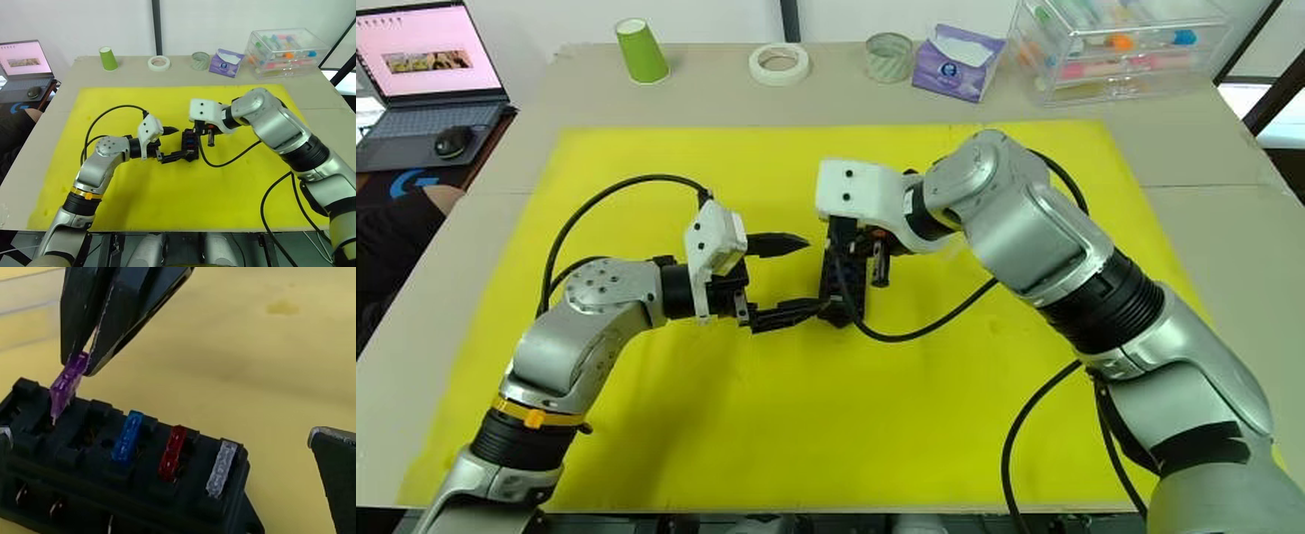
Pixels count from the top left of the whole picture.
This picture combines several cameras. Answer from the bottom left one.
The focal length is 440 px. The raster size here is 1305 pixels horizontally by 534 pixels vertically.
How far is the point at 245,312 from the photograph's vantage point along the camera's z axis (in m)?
0.27

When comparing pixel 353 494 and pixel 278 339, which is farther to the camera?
pixel 278 339

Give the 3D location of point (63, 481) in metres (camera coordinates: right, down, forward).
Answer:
(-0.034, 0.024, 0.129)

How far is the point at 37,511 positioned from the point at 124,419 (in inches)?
1.63

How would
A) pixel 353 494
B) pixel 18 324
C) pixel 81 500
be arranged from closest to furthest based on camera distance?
1. pixel 353 494
2. pixel 81 500
3. pixel 18 324

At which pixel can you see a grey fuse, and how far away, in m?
(222, 467), 0.131 m

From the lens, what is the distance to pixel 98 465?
0.13 metres

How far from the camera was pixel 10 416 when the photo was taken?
14.2 centimetres

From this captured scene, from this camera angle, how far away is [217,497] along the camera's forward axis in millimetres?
125

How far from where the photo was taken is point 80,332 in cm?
11.7

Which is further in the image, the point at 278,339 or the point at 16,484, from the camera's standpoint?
the point at 278,339

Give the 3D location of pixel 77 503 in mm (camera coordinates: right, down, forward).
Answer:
(-31, 32, 135)

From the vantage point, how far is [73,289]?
0.370 feet

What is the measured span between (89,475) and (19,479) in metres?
0.03

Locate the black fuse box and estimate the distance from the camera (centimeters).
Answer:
(132, 511), 12.7 centimeters

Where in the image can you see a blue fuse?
[129, 438]

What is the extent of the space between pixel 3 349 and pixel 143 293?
0.13 m

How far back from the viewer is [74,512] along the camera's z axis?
13.9 cm

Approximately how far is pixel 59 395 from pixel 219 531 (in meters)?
0.06

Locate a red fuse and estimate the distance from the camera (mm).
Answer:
[174,453], 132 mm

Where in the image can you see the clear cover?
[12, 307]

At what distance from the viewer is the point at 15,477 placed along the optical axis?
0.14 metres
